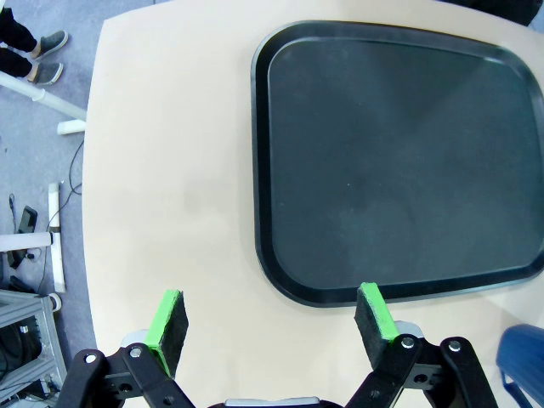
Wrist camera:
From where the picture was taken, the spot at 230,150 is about 27 centimeters away.
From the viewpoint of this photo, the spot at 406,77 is 26 centimeters away.
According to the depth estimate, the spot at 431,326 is 26 centimeters from the camera.
